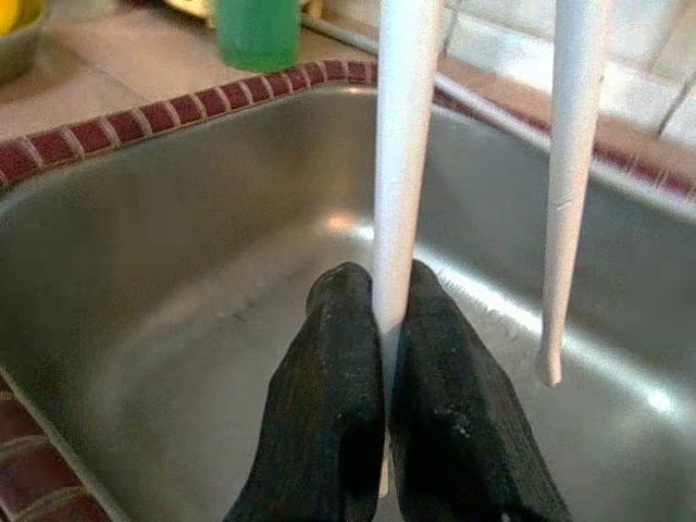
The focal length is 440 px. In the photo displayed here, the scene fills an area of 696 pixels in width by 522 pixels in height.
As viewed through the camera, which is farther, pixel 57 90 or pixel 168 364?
pixel 168 364

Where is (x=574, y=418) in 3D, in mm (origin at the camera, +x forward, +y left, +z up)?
(307, -159, -116)

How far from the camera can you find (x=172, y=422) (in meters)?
0.277

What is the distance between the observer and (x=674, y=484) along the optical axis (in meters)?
0.275

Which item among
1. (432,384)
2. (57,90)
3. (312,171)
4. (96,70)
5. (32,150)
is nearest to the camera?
(432,384)

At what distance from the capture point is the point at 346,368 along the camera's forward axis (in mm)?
62

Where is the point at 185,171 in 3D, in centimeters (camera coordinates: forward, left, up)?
(27.3, 10.4, 5.2)

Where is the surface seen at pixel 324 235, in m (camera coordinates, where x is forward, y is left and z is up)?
(0.394, 0.023, 0.017)

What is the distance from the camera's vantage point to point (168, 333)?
30.9 cm

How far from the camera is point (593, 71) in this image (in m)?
0.069

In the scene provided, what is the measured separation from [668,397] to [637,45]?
248 millimetres

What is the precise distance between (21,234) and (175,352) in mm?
132

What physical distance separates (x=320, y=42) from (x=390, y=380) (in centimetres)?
35.4

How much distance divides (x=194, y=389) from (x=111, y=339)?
0.063 meters

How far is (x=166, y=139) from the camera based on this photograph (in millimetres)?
254

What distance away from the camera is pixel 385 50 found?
65 mm

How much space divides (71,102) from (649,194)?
1.120ft

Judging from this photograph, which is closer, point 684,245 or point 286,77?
point 684,245

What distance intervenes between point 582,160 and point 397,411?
5.5 centimetres

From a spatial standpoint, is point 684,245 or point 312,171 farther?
point 312,171

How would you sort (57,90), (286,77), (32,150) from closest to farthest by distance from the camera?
(32,150), (57,90), (286,77)

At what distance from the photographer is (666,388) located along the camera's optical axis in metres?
0.304

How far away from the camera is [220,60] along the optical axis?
31.1cm
